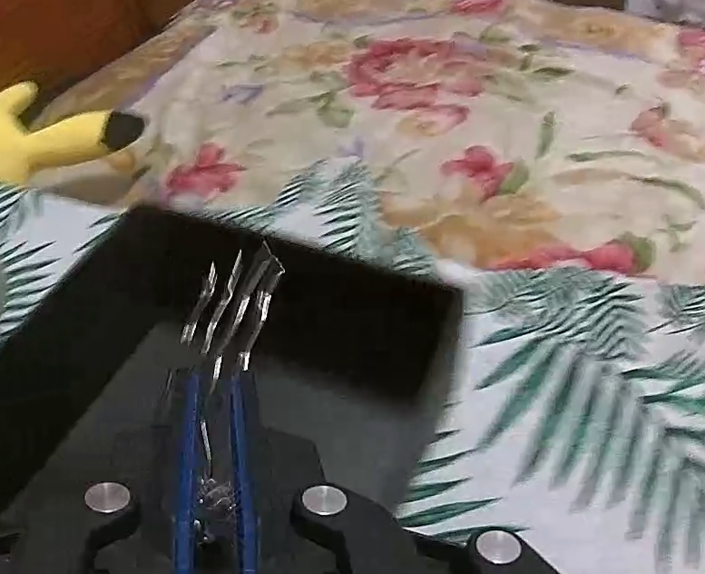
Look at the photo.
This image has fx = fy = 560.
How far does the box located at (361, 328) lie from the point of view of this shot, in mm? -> 182
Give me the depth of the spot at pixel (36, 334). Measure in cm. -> 16.6
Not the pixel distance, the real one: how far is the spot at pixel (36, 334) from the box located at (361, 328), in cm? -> 10.9
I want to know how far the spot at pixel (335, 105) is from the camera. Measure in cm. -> 87.5
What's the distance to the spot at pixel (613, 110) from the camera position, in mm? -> 811
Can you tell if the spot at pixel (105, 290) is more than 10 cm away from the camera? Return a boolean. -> true
